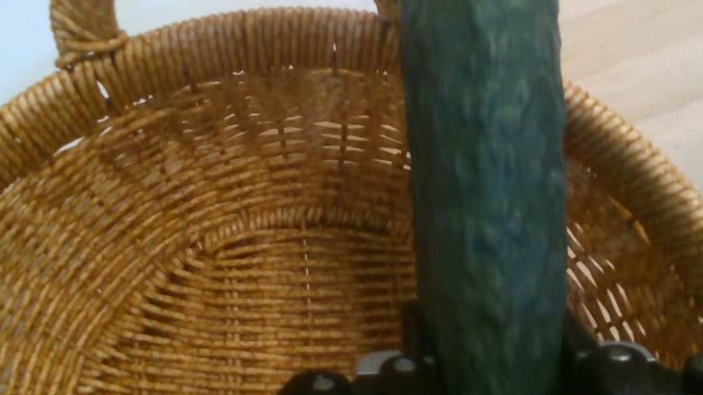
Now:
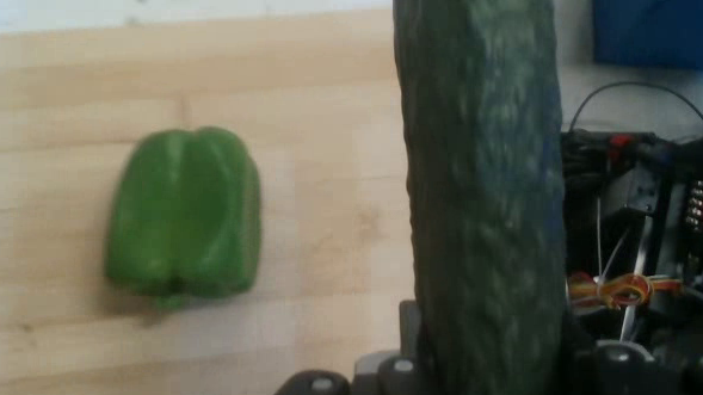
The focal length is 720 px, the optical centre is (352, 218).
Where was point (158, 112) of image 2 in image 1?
out of view
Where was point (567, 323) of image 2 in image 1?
on the gripper
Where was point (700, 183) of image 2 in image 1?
out of view
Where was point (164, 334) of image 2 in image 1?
out of view
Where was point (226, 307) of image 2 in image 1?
out of view
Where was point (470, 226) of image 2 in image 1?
moved
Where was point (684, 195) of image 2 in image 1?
out of view
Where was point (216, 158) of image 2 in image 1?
out of view
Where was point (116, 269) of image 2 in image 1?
out of view
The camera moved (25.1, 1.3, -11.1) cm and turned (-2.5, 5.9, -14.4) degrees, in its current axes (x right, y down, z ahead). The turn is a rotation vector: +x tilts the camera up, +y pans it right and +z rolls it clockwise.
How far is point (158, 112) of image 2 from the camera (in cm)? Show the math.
Same point in image 1: out of view, so can't triangulate
Estimated depth ≈ 39.9 cm
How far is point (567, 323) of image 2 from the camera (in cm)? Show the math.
Same point in image 1: it moves with the camera, so can't triangulate
Estimated depth ≈ 15.4 cm
